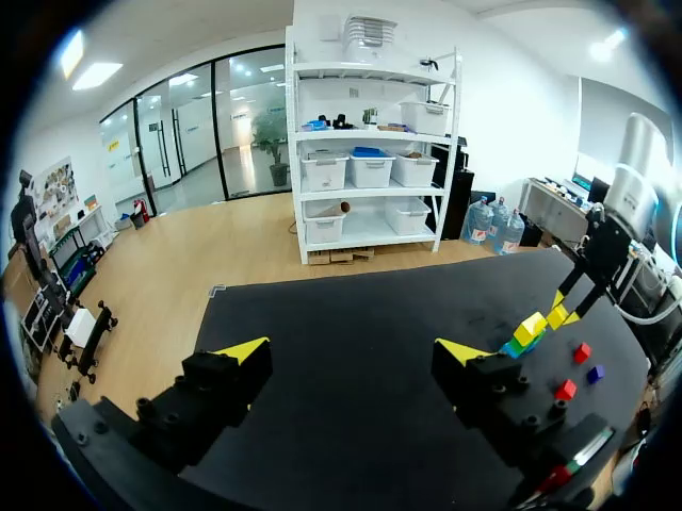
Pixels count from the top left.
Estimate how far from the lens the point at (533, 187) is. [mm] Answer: 1964 mm
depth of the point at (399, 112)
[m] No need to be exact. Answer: 1.56 m
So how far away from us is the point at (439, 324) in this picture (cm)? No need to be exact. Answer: 38 cm
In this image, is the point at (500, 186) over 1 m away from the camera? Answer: Yes
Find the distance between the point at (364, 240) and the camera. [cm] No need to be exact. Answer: 168 cm
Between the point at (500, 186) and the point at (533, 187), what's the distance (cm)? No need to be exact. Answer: 56 cm
